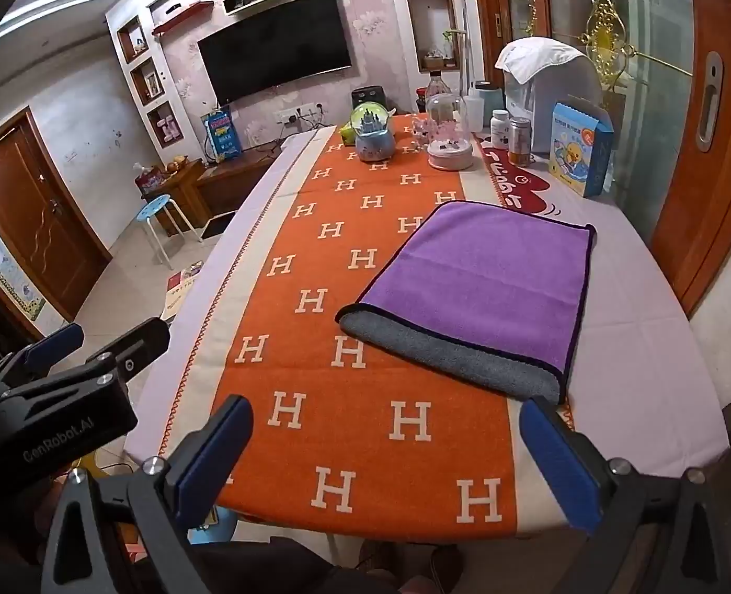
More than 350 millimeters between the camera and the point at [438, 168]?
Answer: Yep
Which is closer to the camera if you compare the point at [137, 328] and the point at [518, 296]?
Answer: The point at [137, 328]
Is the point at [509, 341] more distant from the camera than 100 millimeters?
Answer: Yep
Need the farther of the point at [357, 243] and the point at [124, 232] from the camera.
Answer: The point at [124, 232]
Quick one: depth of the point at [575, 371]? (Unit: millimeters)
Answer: ~310 millimeters
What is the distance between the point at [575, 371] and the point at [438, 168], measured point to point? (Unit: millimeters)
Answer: ~534 millimeters
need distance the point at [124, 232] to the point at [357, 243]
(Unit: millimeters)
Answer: ~3772 millimeters
